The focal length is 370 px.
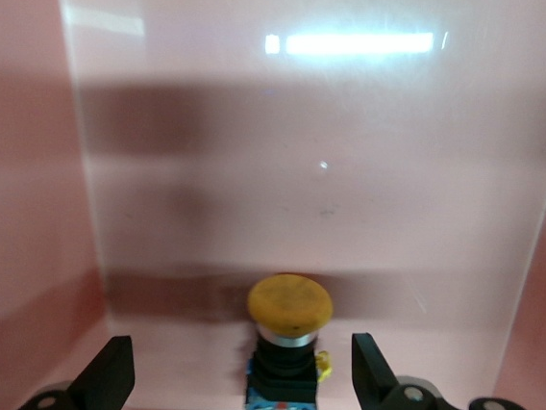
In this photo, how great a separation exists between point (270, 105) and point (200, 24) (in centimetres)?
4.2

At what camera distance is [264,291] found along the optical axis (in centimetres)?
17.4

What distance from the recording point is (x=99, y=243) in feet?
0.60

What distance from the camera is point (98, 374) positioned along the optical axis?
0.391ft

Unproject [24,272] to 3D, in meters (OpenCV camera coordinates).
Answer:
(-0.093, 0.025, 0.137)

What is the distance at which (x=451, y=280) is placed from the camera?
0.19m

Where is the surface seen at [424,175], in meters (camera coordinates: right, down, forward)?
(0.069, -0.013, 0.170)

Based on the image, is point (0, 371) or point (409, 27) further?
point (409, 27)

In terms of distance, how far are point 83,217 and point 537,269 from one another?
8.68 inches

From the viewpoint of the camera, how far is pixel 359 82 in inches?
6.15

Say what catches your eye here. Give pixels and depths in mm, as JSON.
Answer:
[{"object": "orange-capped push-button", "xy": [287, 345], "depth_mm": 166}]

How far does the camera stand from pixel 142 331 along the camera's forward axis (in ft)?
0.66

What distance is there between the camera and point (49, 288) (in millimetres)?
152

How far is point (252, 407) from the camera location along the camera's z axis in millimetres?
182

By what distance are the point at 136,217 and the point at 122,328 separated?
0.221ft

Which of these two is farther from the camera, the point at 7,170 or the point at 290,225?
the point at 290,225

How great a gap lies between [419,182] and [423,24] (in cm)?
6.6
